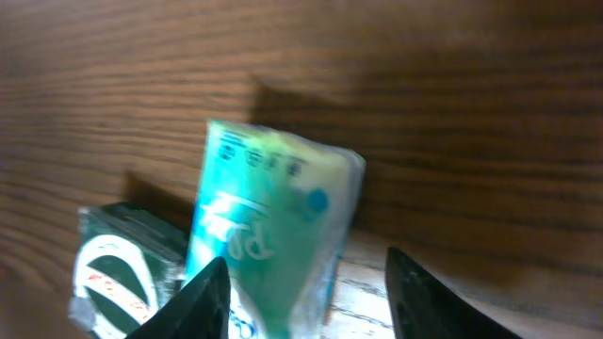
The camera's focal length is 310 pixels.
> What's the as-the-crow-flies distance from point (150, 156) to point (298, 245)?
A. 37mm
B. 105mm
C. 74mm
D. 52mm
B
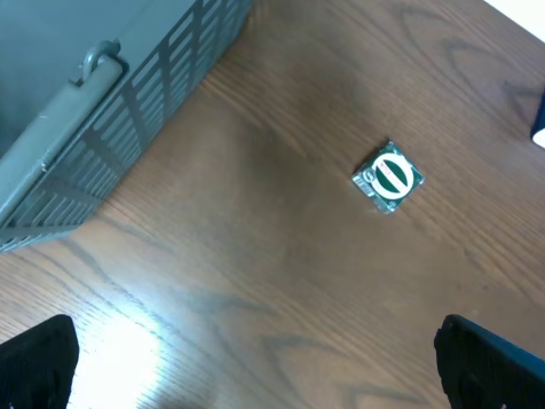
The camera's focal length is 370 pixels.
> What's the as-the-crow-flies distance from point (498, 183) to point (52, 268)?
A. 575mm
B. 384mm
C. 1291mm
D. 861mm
A
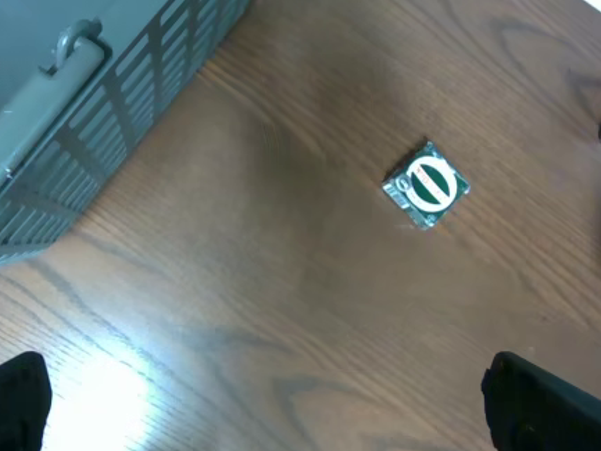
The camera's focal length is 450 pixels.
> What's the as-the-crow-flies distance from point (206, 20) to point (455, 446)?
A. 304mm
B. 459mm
B
